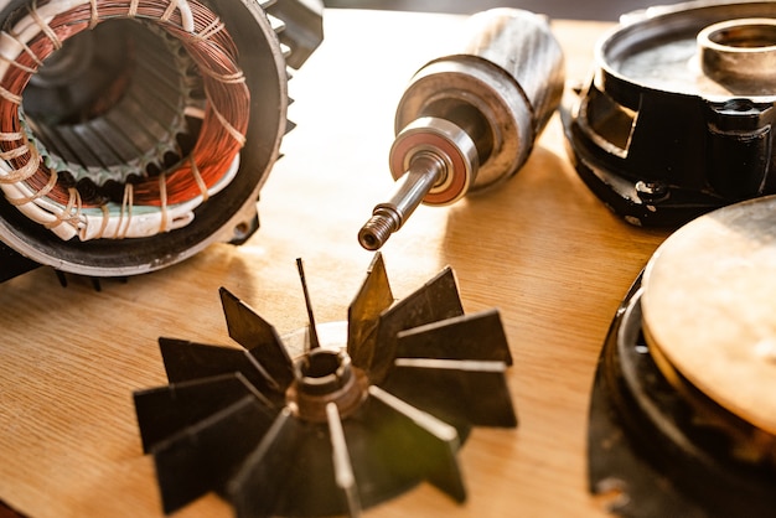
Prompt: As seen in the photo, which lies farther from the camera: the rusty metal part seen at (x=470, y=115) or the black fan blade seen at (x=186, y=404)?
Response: The rusty metal part.

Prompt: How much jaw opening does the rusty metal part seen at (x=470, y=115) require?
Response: 6.8cm.

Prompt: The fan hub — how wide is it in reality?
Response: 3.1cm.

